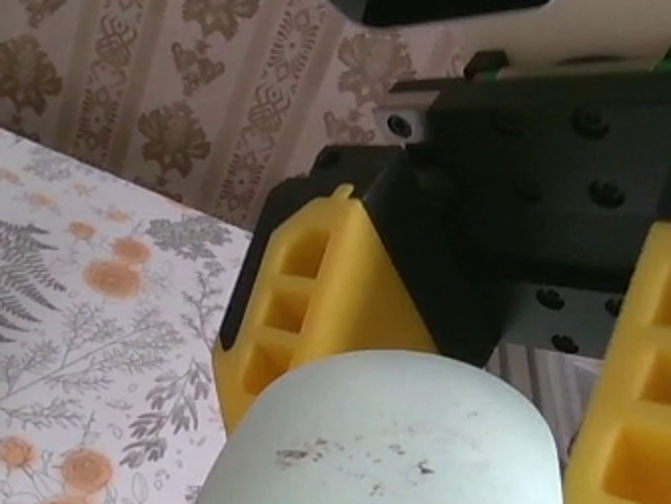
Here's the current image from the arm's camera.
Prompt: what is distance of the surface at x=206, y=31 to the camera
Measure in inches.
Response: 26.6 inches

Prompt: Depth estimate for the surface at x=402, y=407, please. Measure in inches.
Response: 3.4 inches

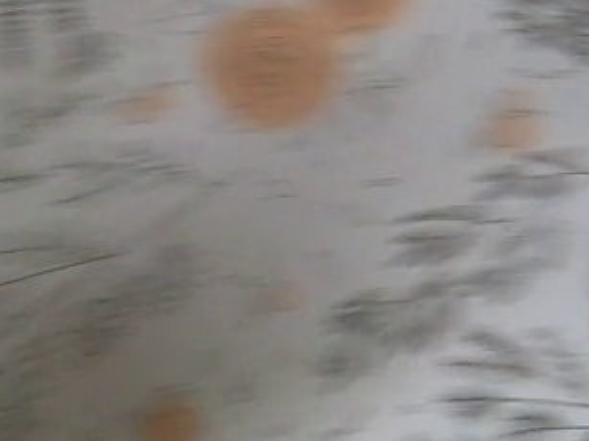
Prompt: what is distance of the surface at x=79, y=179 to the camera
Measure in inches.
Response: 9.1 inches

Prompt: Depth estimate for the surface at x=492, y=409, please. Measure in inches.
Response: 8.4 inches

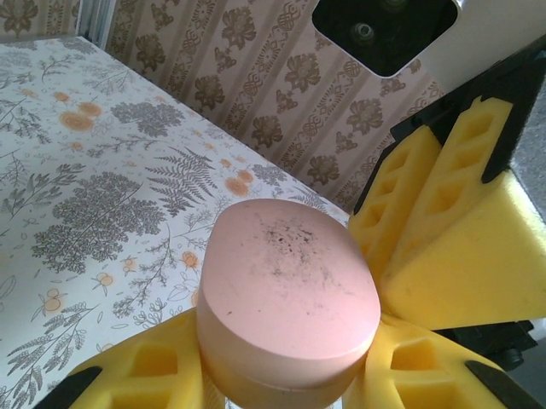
Prompt: what is distance of the surface at x=66, y=339 to the camera
Measure in inches.
Response: 10.4 inches

Prompt: Depth estimate for the surface at x=388, y=181, please. Measure in inches.
Response: 4.5 inches

